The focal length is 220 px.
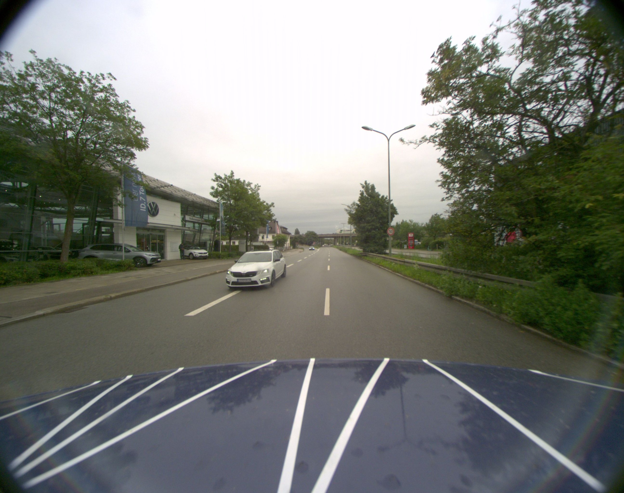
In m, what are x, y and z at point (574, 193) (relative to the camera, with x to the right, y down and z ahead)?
(3.89, -0.82, 3.26)

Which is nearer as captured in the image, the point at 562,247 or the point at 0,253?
the point at 562,247

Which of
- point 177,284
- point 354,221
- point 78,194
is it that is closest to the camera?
point 177,284

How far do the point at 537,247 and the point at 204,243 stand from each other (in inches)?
1444

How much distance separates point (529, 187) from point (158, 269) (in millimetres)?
19607

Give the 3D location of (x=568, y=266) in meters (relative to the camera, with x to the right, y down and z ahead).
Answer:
(3.61, 0.24, 3.09)

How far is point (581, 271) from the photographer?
3053mm

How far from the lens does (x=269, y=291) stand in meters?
8.33

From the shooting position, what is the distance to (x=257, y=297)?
295 inches

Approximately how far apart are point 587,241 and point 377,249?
18003mm

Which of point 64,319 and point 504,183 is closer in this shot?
point 504,183

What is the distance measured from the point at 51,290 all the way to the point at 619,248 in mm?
15382

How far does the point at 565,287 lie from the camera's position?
3250mm

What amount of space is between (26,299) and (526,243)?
569 inches

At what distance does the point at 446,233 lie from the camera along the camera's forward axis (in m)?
6.87

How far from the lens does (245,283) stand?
25.5 feet

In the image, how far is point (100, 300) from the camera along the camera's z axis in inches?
289

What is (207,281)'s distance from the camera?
1174 cm

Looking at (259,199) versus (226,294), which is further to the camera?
(259,199)

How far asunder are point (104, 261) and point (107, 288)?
21.2 feet

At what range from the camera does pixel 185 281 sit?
11393mm

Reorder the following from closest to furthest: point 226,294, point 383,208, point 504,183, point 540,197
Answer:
1. point 540,197
2. point 504,183
3. point 226,294
4. point 383,208

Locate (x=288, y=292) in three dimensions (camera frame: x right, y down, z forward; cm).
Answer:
(-90, 158, 794)
